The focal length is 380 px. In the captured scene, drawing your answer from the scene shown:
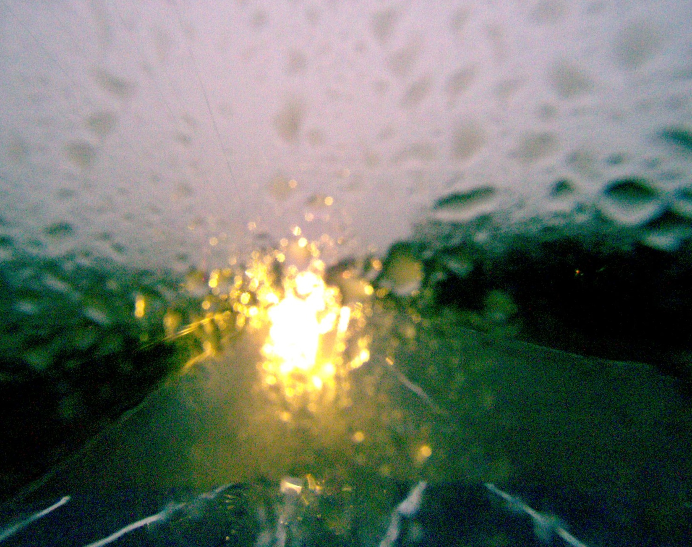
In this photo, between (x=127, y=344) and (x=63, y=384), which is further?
(x=127, y=344)

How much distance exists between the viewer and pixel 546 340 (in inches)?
420

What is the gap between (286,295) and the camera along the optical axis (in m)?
22.3

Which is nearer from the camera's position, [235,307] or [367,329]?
[367,329]

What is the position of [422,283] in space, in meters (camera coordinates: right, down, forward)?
(5.81, 0.89, 31.14)

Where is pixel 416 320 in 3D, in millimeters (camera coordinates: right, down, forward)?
(2954, 2101, 17204)

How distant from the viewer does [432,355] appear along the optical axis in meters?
9.02

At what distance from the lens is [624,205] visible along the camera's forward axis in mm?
15912

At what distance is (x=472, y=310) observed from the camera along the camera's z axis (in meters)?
23.2

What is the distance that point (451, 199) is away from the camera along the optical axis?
1307 inches

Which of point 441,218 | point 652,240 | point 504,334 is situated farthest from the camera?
point 441,218

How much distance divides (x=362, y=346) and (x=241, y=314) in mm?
13634

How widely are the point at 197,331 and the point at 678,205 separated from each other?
15.3 m

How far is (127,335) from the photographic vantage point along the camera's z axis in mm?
6807

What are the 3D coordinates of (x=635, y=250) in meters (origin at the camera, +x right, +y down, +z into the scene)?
(9.38, -0.70, 14.05)

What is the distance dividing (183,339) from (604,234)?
14963 mm

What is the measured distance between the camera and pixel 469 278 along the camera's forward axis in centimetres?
2555

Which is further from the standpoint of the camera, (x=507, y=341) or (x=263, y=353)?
(x=507, y=341)

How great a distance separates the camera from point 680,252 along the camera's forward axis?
13.9 meters

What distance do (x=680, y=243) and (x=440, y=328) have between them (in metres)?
8.37

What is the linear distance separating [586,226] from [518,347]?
29.0 feet

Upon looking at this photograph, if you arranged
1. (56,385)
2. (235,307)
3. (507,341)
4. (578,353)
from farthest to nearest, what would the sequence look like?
(235,307), (507,341), (578,353), (56,385)

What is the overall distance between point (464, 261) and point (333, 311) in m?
10.4
